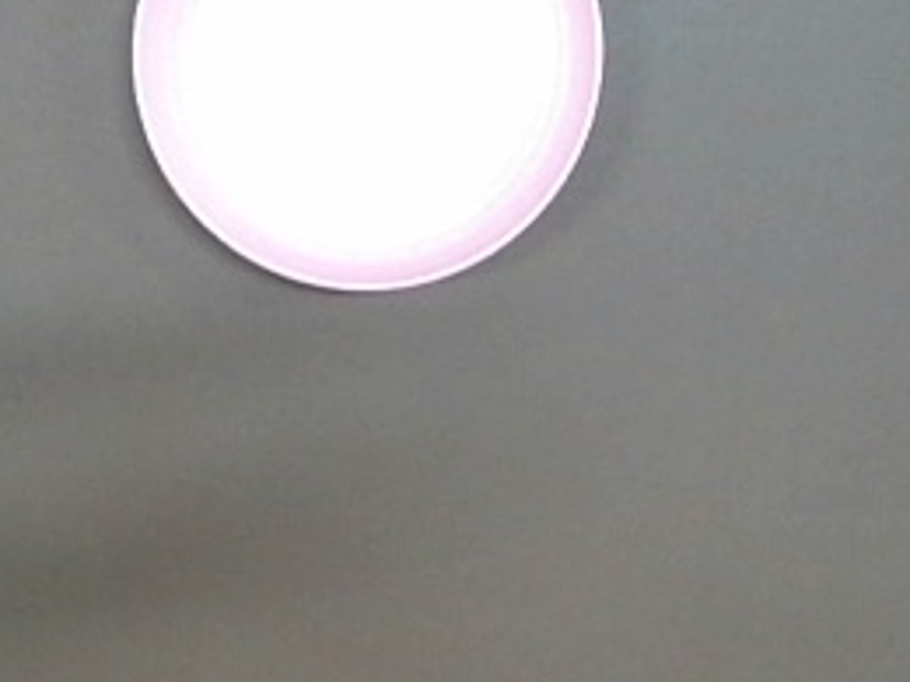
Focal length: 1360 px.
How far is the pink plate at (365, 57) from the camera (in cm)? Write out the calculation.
Actual size ≈ 19.6 cm
Edge pixels: (134, 52), (600, 52)
Size in the image = 600 - 134 = 466 px
Depth = focal length * actual size / size in the image = 1360 * 19.6 / 466 = 57.2 cm
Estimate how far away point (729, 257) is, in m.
0.601
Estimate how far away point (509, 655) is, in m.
0.638
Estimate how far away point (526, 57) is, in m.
0.577
